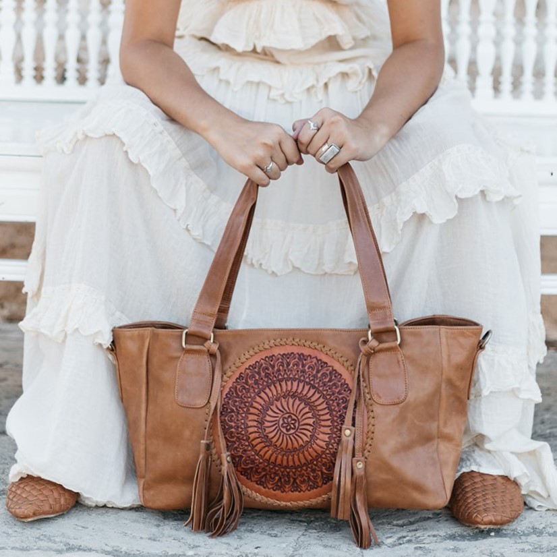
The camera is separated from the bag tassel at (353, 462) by 1.57 m.
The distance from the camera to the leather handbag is 1.58 m.
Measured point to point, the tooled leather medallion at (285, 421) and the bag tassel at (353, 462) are 0.10 m apart.
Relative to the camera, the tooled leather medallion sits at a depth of 1.58 m.
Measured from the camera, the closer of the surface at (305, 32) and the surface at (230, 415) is the surface at (230, 415).
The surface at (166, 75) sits 1.76 m from the camera.
